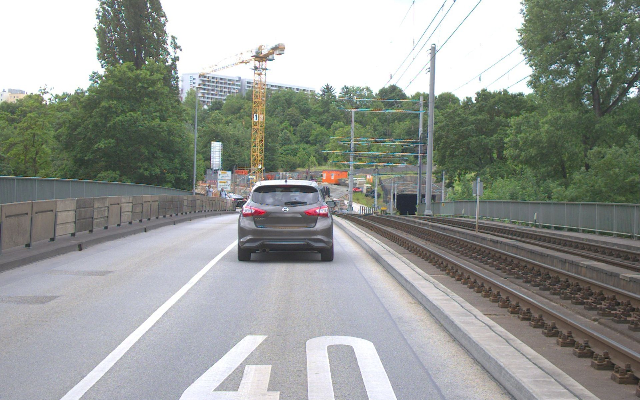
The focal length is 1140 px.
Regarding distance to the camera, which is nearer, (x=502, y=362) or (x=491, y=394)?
(x=491, y=394)

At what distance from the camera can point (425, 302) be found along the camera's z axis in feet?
46.2

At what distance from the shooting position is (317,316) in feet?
40.9

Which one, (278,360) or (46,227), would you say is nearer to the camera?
(278,360)

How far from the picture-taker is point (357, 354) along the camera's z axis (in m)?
9.83

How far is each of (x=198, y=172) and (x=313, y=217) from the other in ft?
199

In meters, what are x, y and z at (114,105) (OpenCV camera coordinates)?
(-13.85, -6.14, 77.65)

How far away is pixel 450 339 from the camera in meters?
10.8

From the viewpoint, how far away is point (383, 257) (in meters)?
22.5

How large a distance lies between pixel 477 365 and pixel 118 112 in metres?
70.7

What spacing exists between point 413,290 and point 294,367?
21.9 ft

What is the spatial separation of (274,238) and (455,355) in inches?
402

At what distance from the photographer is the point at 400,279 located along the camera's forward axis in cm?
1741

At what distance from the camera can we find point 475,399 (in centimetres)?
789

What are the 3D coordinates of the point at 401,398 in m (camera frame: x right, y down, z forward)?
(0.58, 1.38, 7.85)

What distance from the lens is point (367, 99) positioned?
79219mm

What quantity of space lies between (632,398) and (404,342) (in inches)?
108

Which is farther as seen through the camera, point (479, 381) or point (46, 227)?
point (46, 227)

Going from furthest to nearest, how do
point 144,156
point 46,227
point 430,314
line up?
1. point 144,156
2. point 46,227
3. point 430,314

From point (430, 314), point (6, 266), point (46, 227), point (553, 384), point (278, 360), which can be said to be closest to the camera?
point (553, 384)

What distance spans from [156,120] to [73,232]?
2122 inches

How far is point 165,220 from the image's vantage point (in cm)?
3838

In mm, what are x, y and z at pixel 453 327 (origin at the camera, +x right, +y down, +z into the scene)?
(1379, 1328, 11643)
